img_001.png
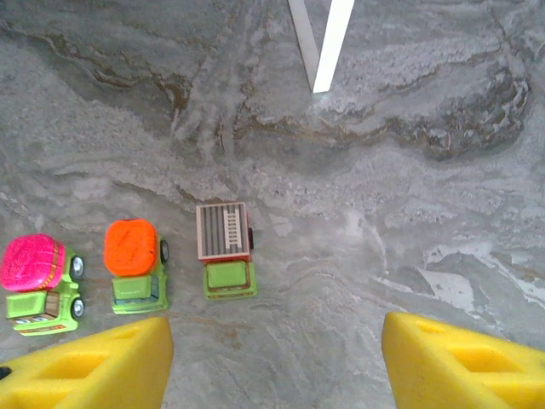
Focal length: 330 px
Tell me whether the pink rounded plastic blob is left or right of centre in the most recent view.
Left.
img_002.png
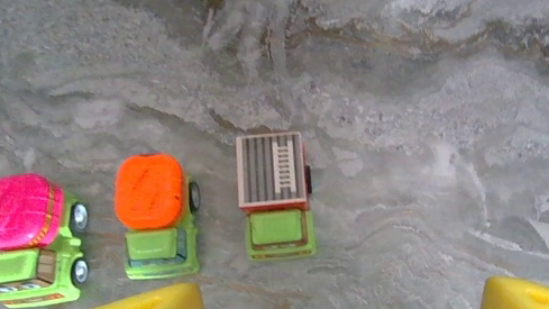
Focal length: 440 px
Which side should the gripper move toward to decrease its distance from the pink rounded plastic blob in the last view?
Left.
